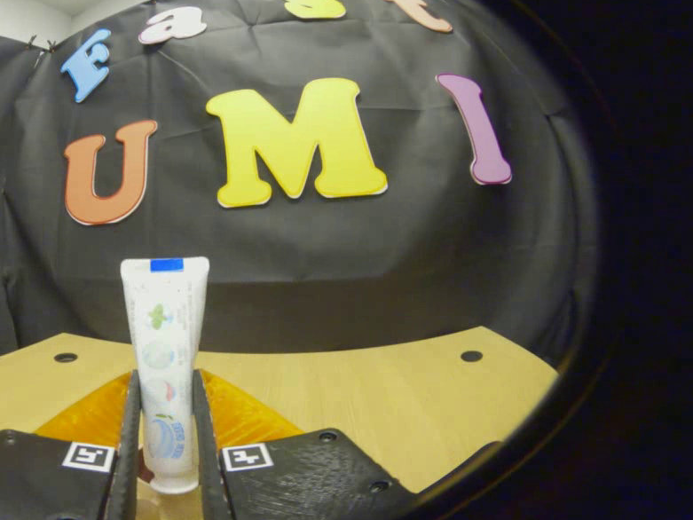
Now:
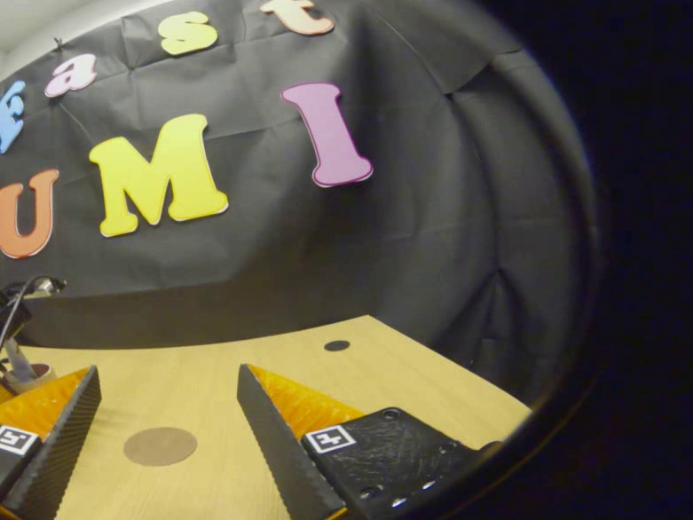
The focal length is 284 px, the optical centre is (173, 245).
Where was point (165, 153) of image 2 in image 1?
[311, 114]
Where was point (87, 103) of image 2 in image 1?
[198, 51]
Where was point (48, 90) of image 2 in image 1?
[143, 37]
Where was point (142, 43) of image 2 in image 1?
[260, 3]
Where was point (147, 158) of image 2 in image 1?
[287, 117]
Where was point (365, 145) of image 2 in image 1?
[503, 149]
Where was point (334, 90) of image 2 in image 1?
[476, 87]
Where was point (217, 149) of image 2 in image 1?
[370, 122]
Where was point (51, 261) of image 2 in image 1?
[141, 232]
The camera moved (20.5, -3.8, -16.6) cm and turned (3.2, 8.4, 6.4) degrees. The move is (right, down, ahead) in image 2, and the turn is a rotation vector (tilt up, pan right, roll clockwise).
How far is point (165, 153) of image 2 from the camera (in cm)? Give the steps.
In image 1: (311, 114)
Lens distortion: too large to triangulate
Depth ≈ 73.0 cm
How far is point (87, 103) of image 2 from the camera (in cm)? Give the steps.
In image 1: (198, 51)
Lens distortion: too large to triangulate
Depth ≈ 83.5 cm
